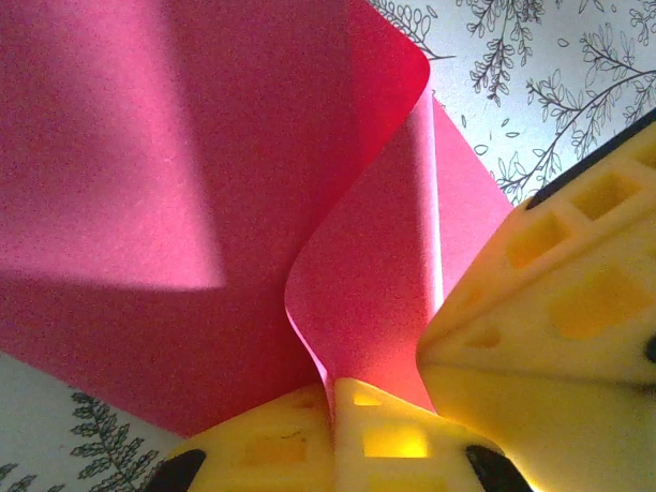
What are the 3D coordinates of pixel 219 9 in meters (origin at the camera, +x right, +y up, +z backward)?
(-0.020, 0.044, -0.077)

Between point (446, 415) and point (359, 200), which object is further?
point (359, 200)

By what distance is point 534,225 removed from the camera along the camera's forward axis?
7.3cm

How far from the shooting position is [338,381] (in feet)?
0.293

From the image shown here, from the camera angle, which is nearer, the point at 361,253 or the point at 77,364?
the point at 77,364

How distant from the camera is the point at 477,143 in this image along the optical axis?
113mm

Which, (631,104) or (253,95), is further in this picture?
(631,104)

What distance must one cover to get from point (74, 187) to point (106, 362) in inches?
1.18

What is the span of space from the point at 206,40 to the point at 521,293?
6.9 centimetres

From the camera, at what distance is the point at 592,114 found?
0.458 feet

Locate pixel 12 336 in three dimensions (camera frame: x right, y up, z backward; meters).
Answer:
(-0.049, -0.014, -0.064)

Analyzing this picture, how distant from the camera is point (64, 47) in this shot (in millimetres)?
64

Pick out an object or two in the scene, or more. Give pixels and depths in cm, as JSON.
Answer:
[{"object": "paper", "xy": [142, 152], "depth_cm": 7.1}]

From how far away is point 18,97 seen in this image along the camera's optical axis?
6.1 cm

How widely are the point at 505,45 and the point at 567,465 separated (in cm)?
10.7

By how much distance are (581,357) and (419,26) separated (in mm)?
85

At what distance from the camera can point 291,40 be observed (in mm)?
84

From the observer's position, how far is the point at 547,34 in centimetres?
12.5
